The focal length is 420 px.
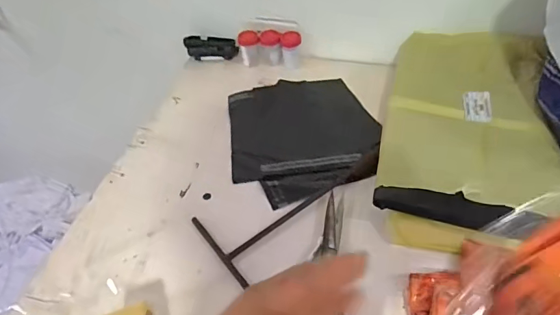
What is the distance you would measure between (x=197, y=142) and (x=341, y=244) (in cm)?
32.9

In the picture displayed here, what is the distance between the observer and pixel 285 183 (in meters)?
0.68

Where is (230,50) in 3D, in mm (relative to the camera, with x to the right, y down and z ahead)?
(-108, -234, 916)

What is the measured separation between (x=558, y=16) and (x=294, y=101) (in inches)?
16.78

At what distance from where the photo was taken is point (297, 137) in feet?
2.44

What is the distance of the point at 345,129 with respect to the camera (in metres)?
0.76

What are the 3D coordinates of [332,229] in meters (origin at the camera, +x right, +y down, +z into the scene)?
(0.075, 0.102, 0.597)

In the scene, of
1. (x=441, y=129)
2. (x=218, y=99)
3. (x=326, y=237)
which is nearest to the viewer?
(x=326, y=237)

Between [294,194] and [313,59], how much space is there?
1.214 feet

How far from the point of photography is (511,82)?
733 mm

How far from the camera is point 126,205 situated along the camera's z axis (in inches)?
26.10

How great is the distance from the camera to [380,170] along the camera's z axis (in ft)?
2.05

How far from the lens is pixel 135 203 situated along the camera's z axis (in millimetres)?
670

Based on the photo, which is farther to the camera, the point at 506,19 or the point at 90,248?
the point at 506,19

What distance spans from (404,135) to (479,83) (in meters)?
0.22

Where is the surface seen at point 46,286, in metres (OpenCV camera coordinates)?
(-0.325, 0.180, 0.584)

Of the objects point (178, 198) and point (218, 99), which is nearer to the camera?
point (178, 198)

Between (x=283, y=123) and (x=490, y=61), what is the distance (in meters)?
0.39

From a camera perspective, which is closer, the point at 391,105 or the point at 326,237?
the point at 326,237

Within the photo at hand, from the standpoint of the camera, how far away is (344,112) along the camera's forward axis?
0.78m

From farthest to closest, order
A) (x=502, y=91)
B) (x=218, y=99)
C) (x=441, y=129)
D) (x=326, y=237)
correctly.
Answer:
(x=218, y=99)
(x=502, y=91)
(x=441, y=129)
(x=326, y=237)

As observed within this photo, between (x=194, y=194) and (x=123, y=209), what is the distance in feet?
0.37

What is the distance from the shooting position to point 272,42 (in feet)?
2.89
